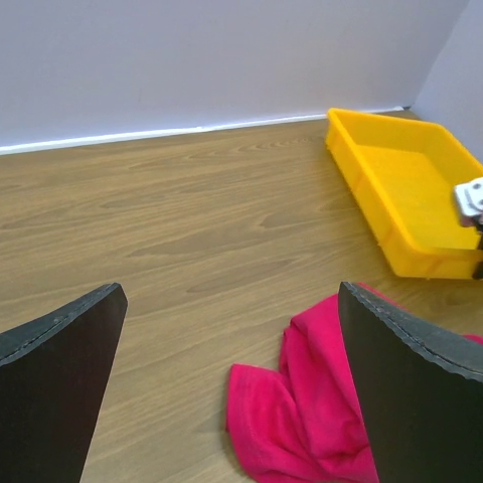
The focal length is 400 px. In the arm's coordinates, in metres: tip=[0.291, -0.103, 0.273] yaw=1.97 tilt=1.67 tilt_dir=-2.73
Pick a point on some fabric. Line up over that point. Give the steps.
Fabric: pixel (294, 418)
Where the gripper would land: (184, 480)
Error right in the picture: about 0.090 m
Error up in the picture: about 0.043 m
Picture right, in the arm's axes = (cos(yaw), sin(yaw)) = (cos(1.97), sin(1.97)) = (-0.389, 0.921)
Picture up, in the arm's axes = (-sin(yaw), cos(yaw)) = (-0.921, -0.389)
Move = error right * picture right + error up * picture up = 0.090 * (-0.389, 0.921) + 0.043 * (-0.921, -0.389) = (-0.075, 0.066) m
New position = tip + move = (0.291, -0.103) + (-0.075, 0.066) = (0.216, -0.037) m
Distance to move = sqrt((-0.075)^2 + 0.066^2) = 0.100 m
Lined up before moving (within 0.02 m)? 0.100 >= 0.02, so no
